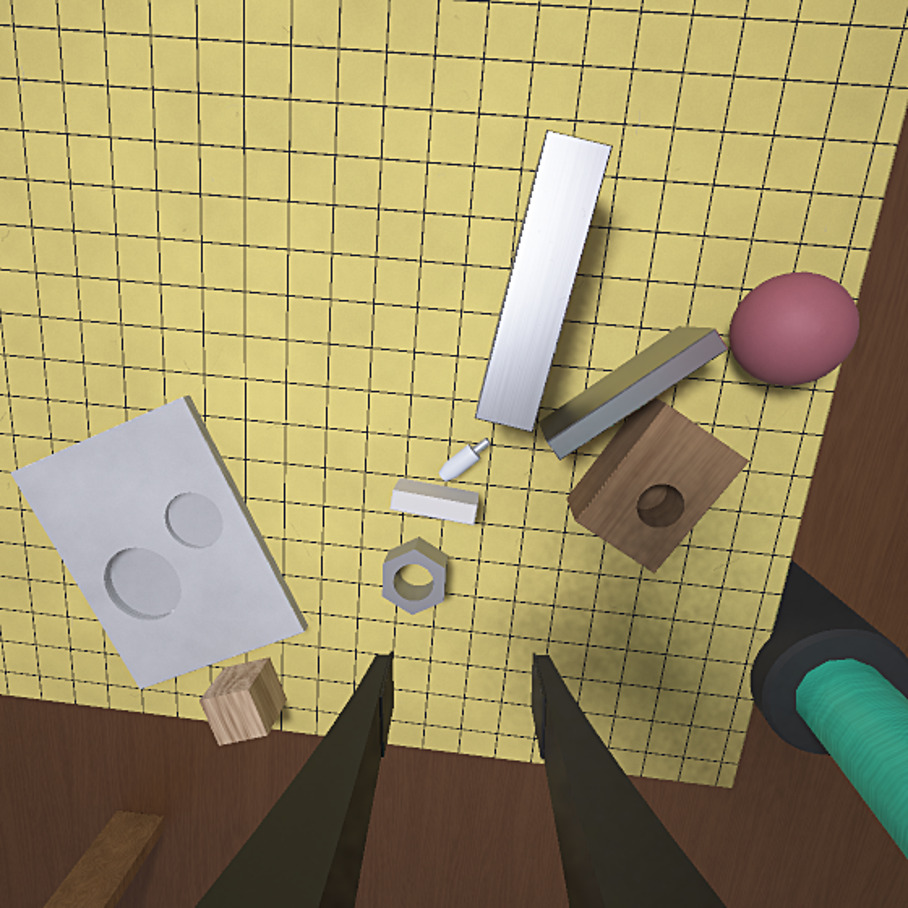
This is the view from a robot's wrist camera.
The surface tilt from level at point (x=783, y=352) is 36 degrees.
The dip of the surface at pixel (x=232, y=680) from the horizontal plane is 90 degrees.
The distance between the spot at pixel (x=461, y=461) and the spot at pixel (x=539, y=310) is 4.5 inches.
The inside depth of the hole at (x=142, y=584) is 0.3 inches.
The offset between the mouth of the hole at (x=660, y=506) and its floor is 1.2 inches.
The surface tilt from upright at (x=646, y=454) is 90 degrees.
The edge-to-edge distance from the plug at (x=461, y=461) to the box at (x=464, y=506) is 0.2 inches.
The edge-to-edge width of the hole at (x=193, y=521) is 1.5 inches.
